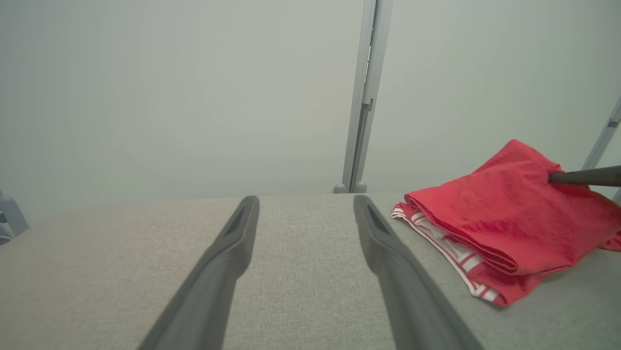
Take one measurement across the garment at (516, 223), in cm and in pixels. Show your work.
Real size: about 15.9 cm
Endpoints: (485, 163), (545, 277)
Size in the image = sqrt((545 - 485)^2 + (277 - 163)^2) = 129 px
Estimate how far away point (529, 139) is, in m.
0.766
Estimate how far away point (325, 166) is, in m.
0.711
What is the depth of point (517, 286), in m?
0.235
